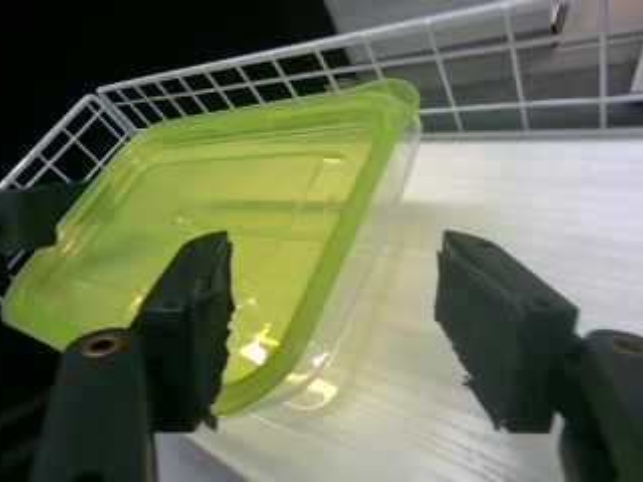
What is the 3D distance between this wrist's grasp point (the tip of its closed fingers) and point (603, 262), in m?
0.298

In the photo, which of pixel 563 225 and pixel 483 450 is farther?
pixel 563 225

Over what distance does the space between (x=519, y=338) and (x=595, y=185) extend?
36.3cm

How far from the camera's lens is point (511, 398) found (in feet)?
0.251

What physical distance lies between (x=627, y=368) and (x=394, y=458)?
0.275 m

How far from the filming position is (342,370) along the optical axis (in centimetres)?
35.8

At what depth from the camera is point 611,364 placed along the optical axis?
2.50 inches

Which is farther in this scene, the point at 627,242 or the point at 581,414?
the point at 627,242

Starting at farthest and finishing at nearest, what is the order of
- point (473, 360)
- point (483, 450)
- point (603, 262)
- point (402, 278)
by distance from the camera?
1. point (402, 278)
2. point (603, 262)
3. point (483, 450)
4. point (473, 360)

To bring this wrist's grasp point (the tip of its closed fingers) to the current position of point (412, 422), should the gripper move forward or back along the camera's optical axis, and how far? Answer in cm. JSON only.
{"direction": "forward", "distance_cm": 20.0}

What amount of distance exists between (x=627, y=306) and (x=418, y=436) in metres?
0.167

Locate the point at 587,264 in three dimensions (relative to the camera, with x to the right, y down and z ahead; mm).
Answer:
(197, 17, 333)

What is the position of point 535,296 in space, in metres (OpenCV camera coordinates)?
(0.035, 0.009, 0.074)

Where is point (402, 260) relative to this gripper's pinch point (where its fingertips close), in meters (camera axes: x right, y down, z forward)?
(0.071, 0.011, 0.290)

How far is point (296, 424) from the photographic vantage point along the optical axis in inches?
13.66

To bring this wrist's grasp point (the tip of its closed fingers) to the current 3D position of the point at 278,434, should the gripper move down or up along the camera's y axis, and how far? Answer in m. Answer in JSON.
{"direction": "down", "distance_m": 0.149}

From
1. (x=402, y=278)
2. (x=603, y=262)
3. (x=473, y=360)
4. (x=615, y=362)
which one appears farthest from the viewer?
(x=402, y=278)

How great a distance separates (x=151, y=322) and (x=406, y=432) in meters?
0.278

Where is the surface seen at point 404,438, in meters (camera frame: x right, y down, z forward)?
(0.058, 0.139, 0.309)

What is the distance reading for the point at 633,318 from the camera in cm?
29.9

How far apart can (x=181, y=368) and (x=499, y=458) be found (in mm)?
266

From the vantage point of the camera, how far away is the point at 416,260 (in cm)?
39.7

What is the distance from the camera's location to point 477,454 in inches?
11.17

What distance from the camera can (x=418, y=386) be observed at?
1.070 ft

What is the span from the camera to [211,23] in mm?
1051

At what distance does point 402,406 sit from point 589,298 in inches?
6.03

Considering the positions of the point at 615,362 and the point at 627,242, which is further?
the point at 627,242
